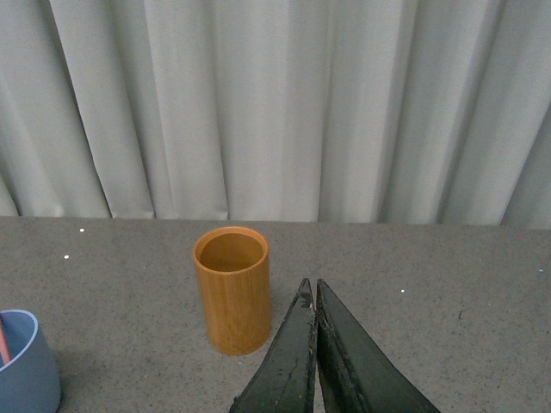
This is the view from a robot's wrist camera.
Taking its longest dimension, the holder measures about 15.0 centimeters.
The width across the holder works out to 7.8 centimeters.
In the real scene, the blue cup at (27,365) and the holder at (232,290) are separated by 18.7 centimeters, point to point.
